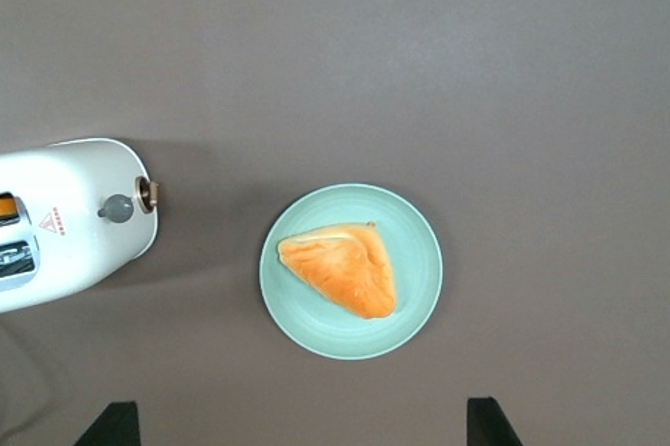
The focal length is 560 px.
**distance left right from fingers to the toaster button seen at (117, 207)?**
18.1 cm to the left

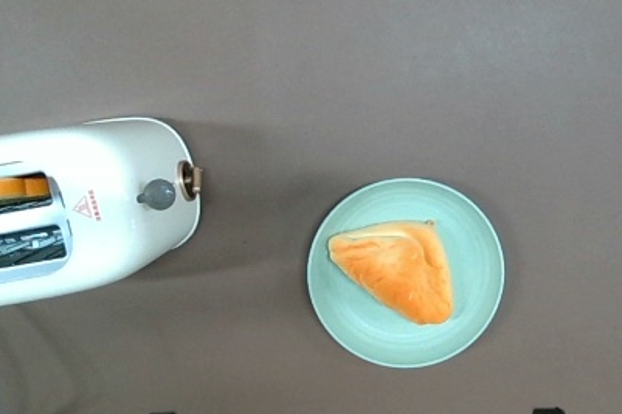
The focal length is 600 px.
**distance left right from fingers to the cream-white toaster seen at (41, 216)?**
26.6 cm to the left

